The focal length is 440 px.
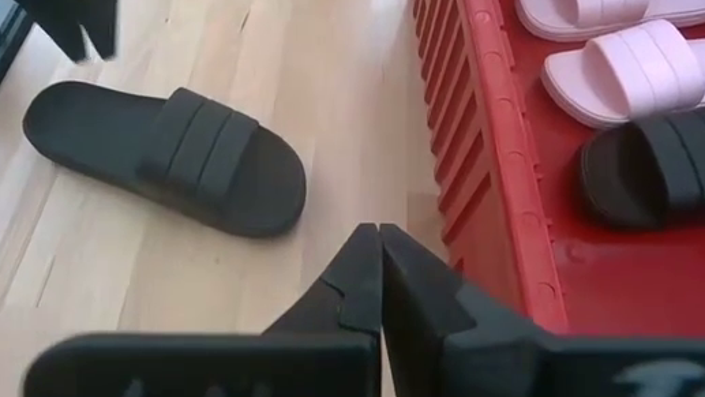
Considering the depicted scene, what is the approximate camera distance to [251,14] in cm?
50.5

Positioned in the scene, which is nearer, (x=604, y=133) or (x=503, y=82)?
(x=503, y=82)

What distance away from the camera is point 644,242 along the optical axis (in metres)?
0.411

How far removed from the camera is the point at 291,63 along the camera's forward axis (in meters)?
0.480

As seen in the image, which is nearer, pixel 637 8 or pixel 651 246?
pixel 651 246

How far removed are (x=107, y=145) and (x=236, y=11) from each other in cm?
22.8

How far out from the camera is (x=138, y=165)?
0.339 metres

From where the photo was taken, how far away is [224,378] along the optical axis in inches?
1.36

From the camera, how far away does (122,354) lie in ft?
0.114

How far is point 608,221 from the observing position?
397 millimetres

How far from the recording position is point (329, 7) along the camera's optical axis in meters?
0.522

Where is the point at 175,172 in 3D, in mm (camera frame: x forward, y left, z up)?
(343, 140, 20)

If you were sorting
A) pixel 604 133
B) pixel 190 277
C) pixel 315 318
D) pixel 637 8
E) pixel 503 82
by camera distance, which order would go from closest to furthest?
pixel 315 318 → pixel 503 82 → pixel 190 277 → pixel 604 133 → pixel 637 8

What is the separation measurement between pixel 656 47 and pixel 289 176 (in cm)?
37.5

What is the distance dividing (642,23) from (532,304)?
0.465 meters

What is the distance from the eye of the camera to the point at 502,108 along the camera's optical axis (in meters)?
0.226

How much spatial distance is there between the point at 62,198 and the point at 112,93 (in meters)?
0.106

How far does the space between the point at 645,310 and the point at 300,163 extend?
1.054 ft

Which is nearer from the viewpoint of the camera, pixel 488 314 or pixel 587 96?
pixel 488 314

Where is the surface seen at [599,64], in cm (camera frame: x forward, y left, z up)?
(44.5, -24.7, 13.4)

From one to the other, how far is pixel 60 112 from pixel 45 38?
14.4cm

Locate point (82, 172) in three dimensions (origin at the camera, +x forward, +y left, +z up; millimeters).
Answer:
(382, 240, 23)

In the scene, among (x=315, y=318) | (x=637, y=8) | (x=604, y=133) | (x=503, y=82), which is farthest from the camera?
(x=637, y=8)
